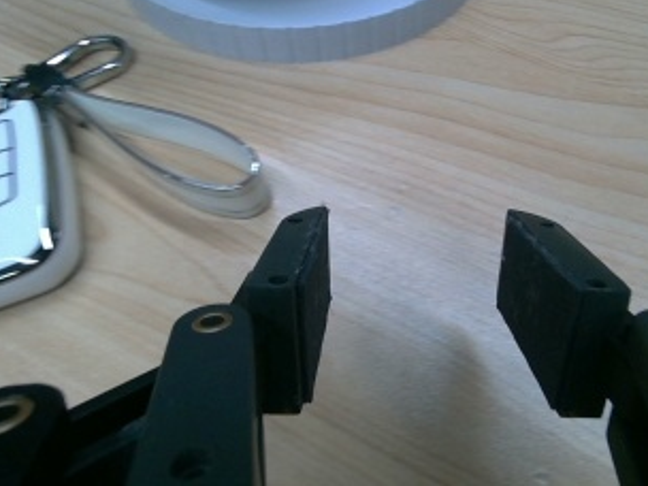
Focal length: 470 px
Query: Turning the photo upside down by spinning it 180 degrees, on which side would the fob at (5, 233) appear, left or right?
Result: Right.
Query: Compared with panning left, does panning the camera right carry more or less chance of the fob blocking the middle of the view?
Result: Less.
